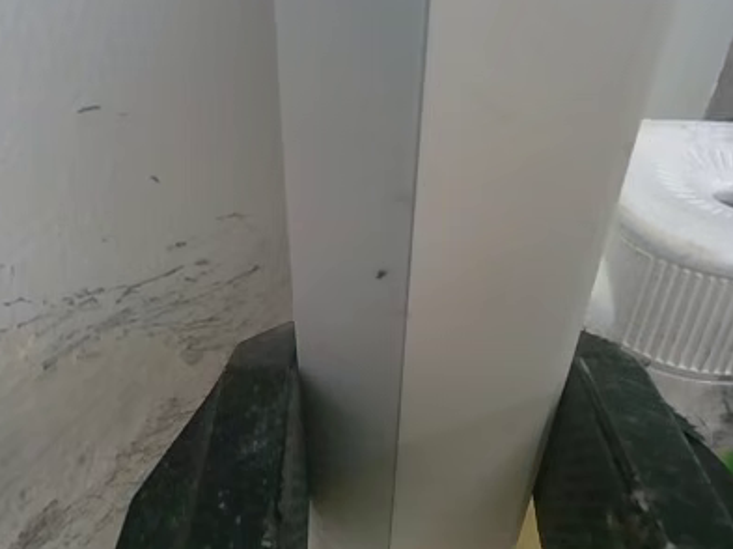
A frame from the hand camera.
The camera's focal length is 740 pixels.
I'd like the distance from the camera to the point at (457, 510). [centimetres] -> approximately 8.3 cm
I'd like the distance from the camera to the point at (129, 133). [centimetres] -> approximately 10.4 cm
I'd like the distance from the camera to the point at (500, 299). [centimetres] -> approximately 6.6 cm
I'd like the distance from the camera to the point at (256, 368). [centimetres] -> approximately 7.8 cm
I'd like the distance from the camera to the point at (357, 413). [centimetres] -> approximately 7.5 cm
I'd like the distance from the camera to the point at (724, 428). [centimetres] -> approximately 12.0 cm
